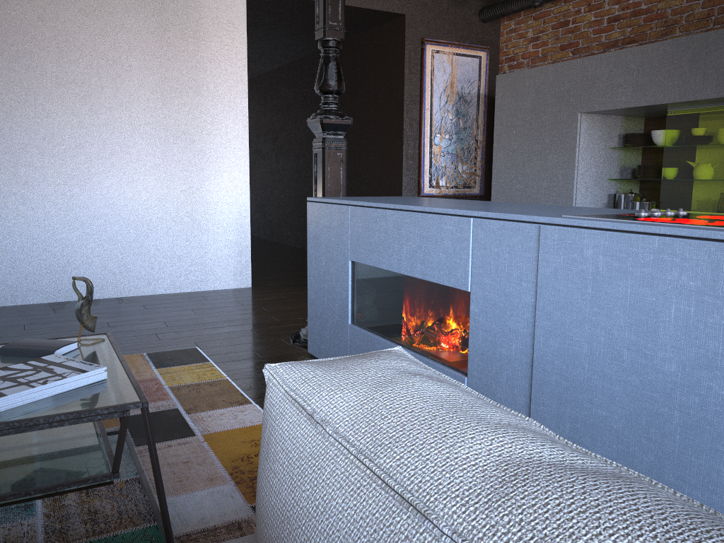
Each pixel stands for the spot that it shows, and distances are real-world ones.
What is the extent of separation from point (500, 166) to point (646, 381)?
403 centimetres

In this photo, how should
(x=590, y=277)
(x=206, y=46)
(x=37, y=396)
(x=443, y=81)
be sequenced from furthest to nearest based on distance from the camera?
1. (x=443, y=81)
2. (x=206, y=46)
3. (x=590, y=277)
4. (x=37, y=396)

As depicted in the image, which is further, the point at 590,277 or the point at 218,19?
the point at 218,19

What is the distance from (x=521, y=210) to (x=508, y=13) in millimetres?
4372

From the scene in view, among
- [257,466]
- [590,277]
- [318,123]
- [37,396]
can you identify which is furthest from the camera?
[318,123]

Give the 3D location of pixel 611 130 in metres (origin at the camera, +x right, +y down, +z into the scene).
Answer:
(1.88, -1.09, 4.72)

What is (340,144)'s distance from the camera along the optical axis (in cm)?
348

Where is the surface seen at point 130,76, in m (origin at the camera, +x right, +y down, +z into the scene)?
(-1.74, -1.50, 4.71)

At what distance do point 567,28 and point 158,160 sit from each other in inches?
144

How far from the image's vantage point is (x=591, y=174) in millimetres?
4690

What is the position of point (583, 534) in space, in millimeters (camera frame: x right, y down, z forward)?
(185, 216, 523)

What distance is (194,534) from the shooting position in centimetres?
166

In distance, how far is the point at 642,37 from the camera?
191 inches

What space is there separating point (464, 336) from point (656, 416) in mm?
770

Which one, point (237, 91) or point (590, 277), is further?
point (237, 91)

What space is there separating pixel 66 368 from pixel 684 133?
4.06 metres

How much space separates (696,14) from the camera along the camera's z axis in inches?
175

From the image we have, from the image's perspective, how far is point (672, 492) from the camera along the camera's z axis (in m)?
0.64

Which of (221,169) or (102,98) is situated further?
(221,169)

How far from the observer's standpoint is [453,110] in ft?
19.9

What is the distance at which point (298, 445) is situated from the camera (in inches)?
32.7

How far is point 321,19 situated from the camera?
133 inches

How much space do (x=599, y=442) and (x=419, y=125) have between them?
4691 millimetres
